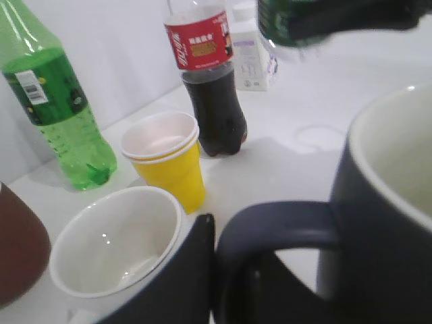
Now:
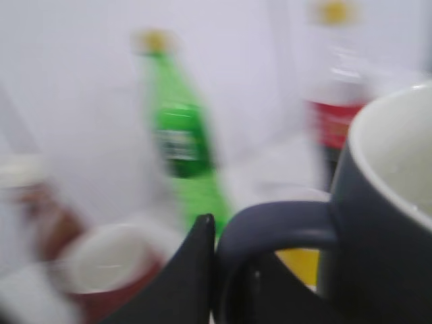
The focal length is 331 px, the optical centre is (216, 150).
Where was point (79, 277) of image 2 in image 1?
out of view
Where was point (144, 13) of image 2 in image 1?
out of view
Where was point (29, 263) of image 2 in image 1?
out of view
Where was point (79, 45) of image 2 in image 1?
out of view
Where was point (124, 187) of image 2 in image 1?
out of view
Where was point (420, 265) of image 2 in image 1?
on the gripper
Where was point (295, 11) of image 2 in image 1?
out of view
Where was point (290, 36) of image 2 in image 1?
out of view
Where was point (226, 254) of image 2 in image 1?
on the gripper
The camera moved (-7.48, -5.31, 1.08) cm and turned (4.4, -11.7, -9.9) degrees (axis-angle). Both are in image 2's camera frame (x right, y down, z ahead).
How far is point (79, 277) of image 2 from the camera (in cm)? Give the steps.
Same point in image 1: out of view, so can't triangulate
Estimated depth ≈ 27.2 cm
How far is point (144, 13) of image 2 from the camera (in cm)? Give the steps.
Same point in image 1: out of view, so can't triangulate
Estimated depth ≈ 40.0 cm
